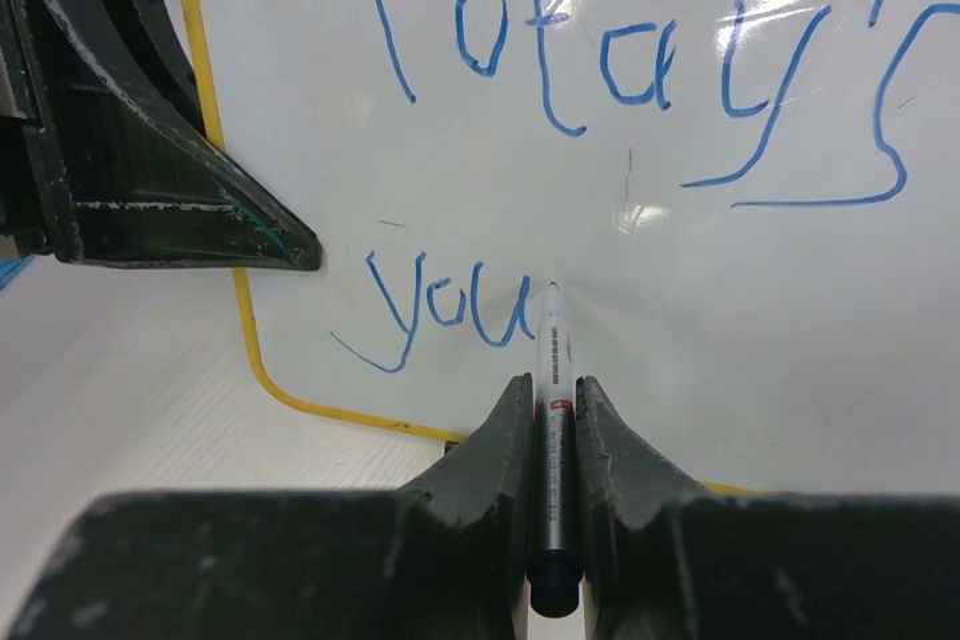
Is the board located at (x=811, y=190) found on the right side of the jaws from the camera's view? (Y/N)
Y.

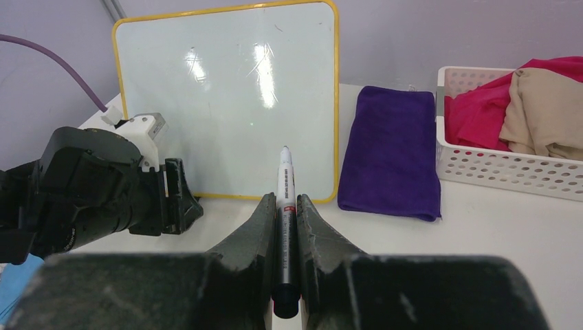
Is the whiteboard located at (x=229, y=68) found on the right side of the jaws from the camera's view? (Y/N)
N.

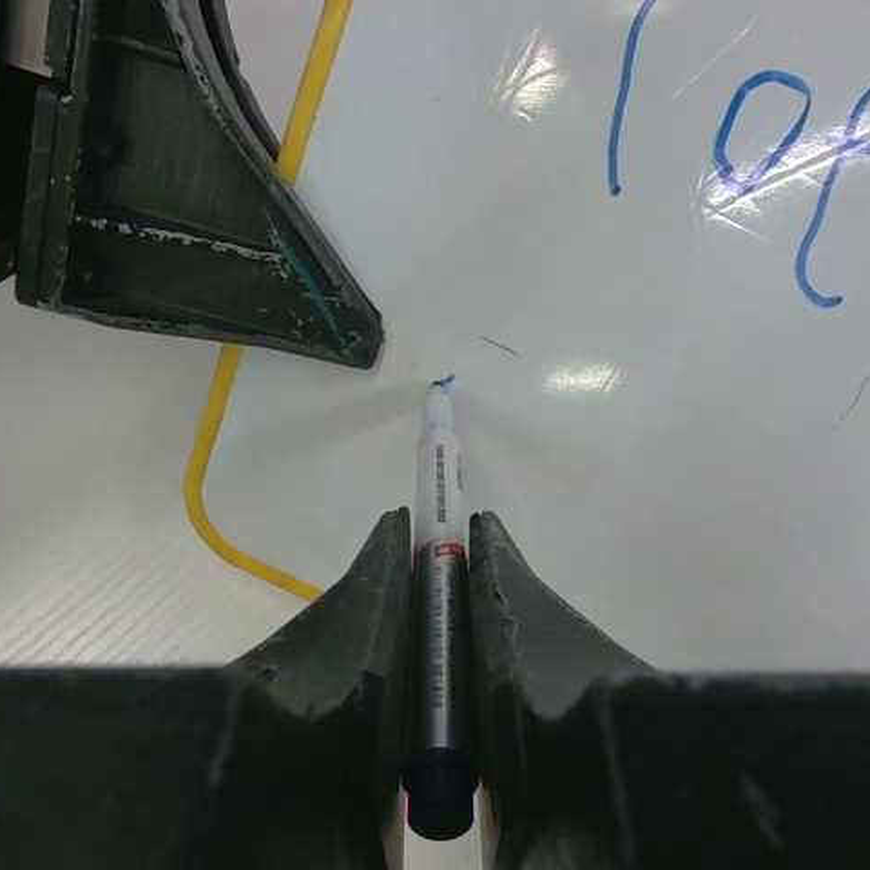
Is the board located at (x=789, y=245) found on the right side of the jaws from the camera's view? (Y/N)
Y.

